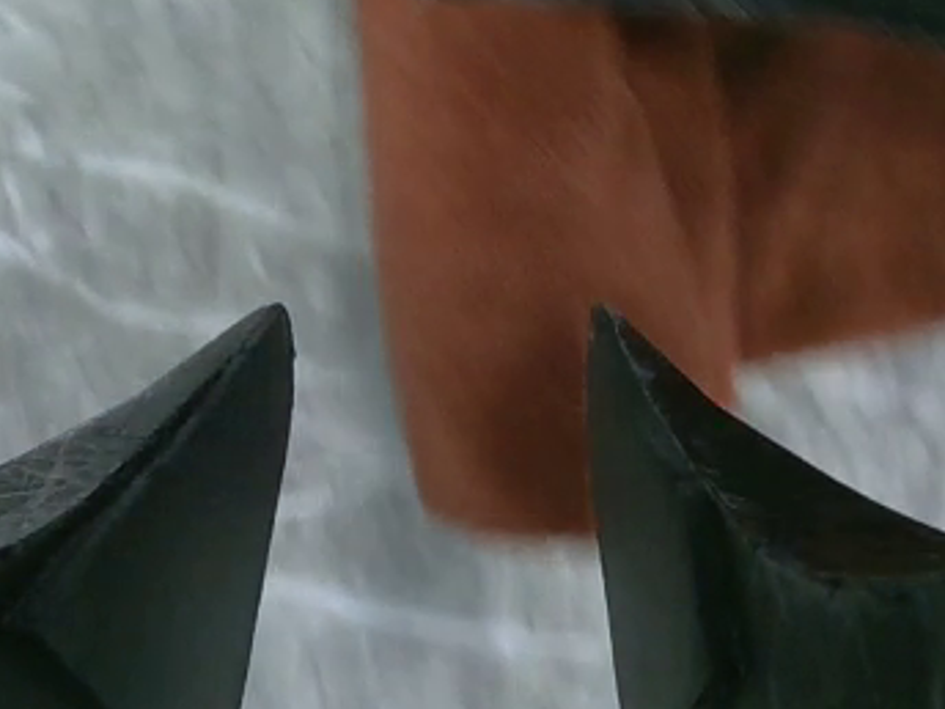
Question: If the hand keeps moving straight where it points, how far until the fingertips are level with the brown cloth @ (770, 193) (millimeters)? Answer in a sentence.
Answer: Projected onto the approach axis, the distance from the fingertips to the brown cloth @ (770, 193) comes to 59 millimeters.

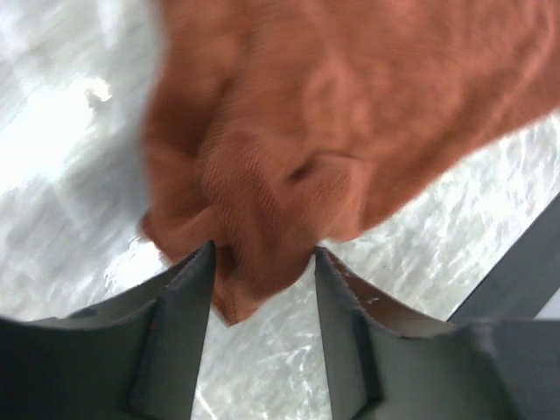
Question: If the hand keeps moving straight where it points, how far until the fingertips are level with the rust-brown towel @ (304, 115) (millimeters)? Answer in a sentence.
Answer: Projected onto the approach axis, the distance from the fingertips to the rust-brown towel @ (304, 115) comes to 87 millimeters.

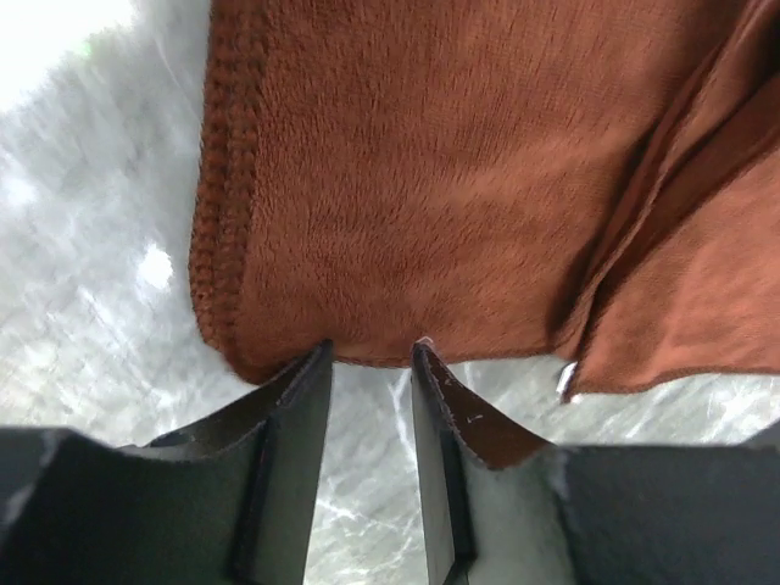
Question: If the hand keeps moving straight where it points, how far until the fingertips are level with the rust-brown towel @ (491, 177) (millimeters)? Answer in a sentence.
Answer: Projected onto the approach axis, the distance from the fingertips to the rust-brown towel @ (491, 177) comes to 29 millimeters.

